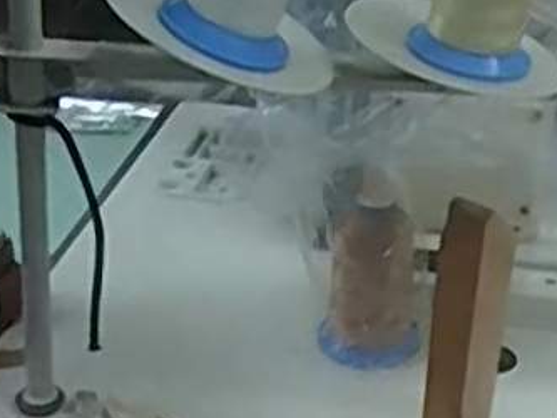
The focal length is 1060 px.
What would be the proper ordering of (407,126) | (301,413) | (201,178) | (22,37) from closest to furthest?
(22,37) → (301,413) → (407,126) → (201,178)

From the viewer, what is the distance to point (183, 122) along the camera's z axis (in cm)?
100.7

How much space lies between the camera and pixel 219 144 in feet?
3.178

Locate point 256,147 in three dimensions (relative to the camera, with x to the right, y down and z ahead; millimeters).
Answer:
(-19, -55, 961)

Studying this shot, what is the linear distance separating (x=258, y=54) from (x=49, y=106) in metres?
0.119

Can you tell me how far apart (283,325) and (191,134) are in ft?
0.978

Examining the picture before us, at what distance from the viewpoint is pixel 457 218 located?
51.8cm

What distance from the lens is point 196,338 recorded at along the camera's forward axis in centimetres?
74.5

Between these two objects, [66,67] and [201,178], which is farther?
[201,178]

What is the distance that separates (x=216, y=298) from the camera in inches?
31.02

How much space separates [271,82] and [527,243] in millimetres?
305

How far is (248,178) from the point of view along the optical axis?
0.935 meters

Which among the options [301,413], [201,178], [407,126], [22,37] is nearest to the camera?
[22,37]

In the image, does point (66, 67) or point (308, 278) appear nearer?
point (66, 67)

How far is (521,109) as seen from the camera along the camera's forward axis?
74.9 centimetres

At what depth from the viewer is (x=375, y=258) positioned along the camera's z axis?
0.667m

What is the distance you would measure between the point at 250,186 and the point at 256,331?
20.7 centimetres

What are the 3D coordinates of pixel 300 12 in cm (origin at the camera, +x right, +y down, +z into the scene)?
(1.7, -14.3, 78.6)

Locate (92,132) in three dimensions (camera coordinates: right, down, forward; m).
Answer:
(-0.167, -0.068, 0.982)

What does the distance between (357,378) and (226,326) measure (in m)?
0.116

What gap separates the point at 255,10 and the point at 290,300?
0.264 meters

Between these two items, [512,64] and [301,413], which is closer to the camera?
[512,64]

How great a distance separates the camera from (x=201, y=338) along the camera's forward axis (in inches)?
29.36
